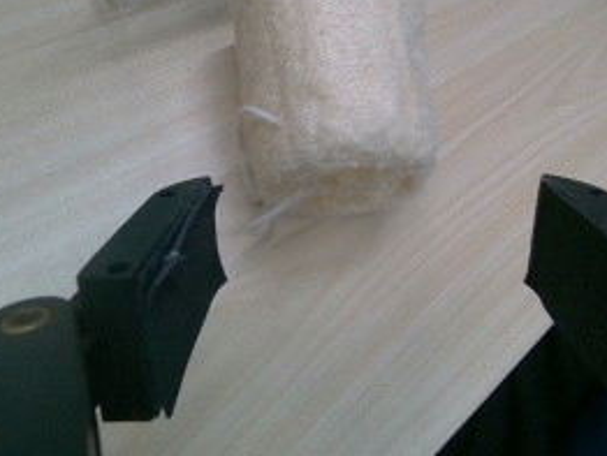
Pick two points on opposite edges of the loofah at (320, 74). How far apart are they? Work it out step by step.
True size ≈ 5.9 cm
Endpoints: (238, 81), (428, 65)
Apparent size = √((428 - 238)² + (81 - 65)²) = 191 px
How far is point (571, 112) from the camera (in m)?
0.252
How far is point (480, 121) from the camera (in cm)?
22.9
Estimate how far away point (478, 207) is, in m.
0.211
